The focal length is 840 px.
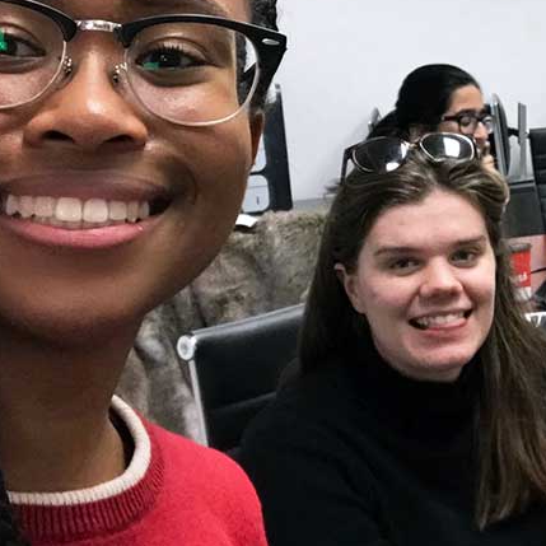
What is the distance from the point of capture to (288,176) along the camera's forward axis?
4.02m

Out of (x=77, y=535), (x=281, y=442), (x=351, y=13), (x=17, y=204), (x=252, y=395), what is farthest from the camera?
(x=351, y=13)

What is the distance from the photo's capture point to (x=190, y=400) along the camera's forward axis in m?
2.01

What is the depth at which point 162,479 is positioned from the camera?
24.5 inches

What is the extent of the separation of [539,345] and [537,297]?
110 centimetres

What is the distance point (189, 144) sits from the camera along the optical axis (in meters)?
0.48

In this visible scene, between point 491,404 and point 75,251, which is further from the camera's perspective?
point 491,404

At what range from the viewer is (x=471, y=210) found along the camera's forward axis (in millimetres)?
1309

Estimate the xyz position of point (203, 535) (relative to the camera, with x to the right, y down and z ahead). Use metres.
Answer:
(-0.05, 0.19, 0.63)

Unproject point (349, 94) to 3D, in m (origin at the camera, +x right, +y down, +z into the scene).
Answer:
(0.41, -0.96, 4.48)

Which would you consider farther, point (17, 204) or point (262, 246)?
point (262, 246)

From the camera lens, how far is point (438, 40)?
4.50 m

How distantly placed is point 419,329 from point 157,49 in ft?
2.80

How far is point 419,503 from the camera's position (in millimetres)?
1204

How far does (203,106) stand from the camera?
19.2 inches

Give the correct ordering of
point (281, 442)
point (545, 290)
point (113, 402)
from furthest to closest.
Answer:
point (545, 290) > point (281, 442) > point (113, 402)

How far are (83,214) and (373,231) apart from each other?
2.94ft

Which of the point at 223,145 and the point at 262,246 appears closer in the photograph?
the point at 223,145

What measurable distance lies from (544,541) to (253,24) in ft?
3.26

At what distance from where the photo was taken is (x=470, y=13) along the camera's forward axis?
4.50m

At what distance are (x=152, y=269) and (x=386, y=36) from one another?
4.23m

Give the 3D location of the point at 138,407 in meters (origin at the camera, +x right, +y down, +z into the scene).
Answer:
(-0.30, 0.30, 1.94)

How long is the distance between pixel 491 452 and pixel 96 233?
93 centimetres
